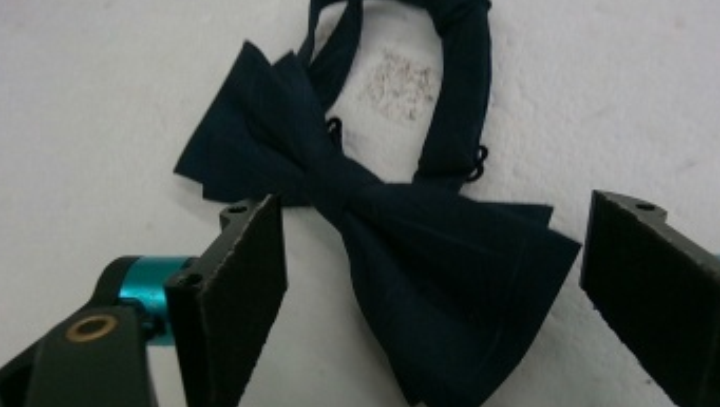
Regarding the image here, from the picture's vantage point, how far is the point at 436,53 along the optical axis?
0.514ft

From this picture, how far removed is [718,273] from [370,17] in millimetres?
143

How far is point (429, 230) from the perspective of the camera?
0.319 feet

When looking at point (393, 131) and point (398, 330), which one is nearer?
point (398, 330)

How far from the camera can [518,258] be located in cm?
9.0

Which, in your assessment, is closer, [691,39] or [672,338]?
[672,338]

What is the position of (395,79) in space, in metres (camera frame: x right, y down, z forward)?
(0.012, -0.042, 0.156)

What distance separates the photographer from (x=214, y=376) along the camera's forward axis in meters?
0.067

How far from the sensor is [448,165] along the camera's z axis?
133 millimetres

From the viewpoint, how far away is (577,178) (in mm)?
127

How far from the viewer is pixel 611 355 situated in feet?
0.351

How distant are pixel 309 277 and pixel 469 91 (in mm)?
73

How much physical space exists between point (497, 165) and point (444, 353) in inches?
2.50

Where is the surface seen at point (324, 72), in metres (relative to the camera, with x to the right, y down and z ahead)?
(-0.012, -0.045, 0.158)

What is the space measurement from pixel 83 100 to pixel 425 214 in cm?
15.6

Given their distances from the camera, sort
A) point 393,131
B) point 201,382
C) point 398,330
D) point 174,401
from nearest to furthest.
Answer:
1. point 201,382
2. point 398,330
3. point 174,401
4. point 393,131

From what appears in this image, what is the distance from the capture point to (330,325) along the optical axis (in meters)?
0.126
